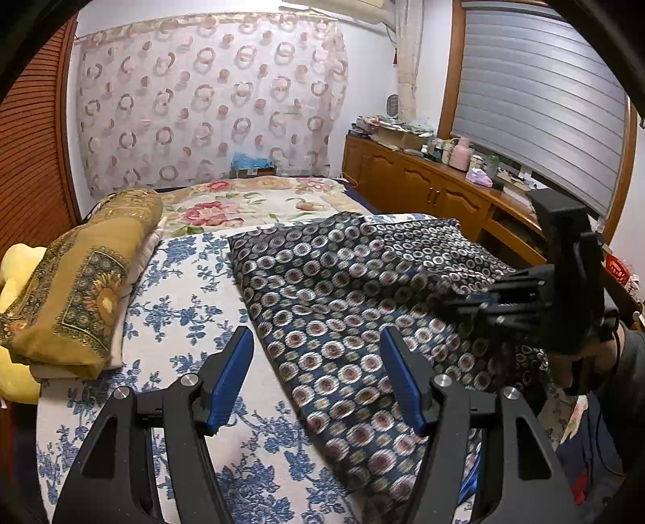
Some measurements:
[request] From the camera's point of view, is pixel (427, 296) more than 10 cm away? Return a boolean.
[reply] True
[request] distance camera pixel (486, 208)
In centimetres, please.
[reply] 108.8 cm
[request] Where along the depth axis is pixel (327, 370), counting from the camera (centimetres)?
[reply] 17.6 cm
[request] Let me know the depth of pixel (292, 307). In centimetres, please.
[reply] 22.7 cm
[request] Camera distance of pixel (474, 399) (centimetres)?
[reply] 6.5 cm
